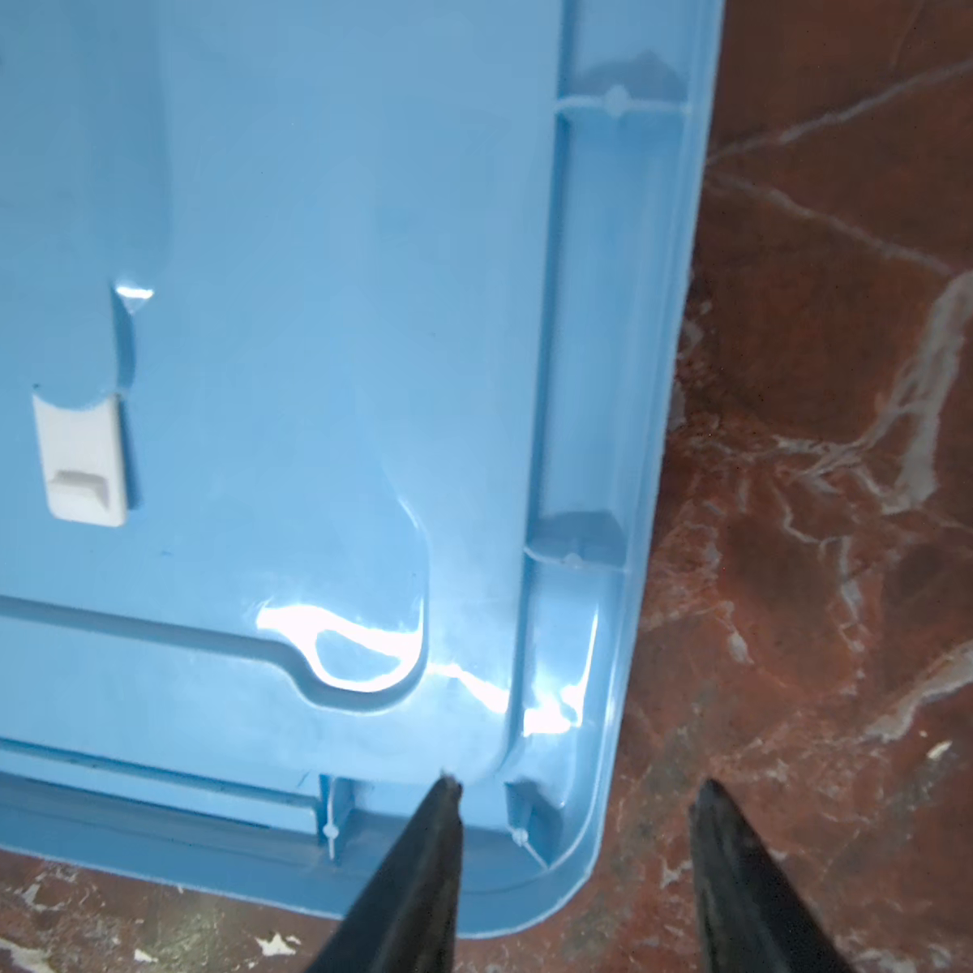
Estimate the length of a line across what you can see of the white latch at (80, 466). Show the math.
True span ≈ 2.4 cm
Opposite edges: (76, 410), (86, 523)
Apparent span = √((86 − 76)² + (523 − 410)²) = 113 px
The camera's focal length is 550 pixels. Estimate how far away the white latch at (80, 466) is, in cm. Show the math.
Depth = focal length × true span / apparent span = 550 × 2.4 / 113 = 11.7 cm
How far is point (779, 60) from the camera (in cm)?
9.2
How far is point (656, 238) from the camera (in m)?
0.093
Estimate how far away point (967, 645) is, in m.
0.116
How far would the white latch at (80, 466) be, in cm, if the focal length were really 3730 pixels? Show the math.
Depth = focal length × true span / apparent span = 3730 × 2.4 / 113 = 79.2 cm
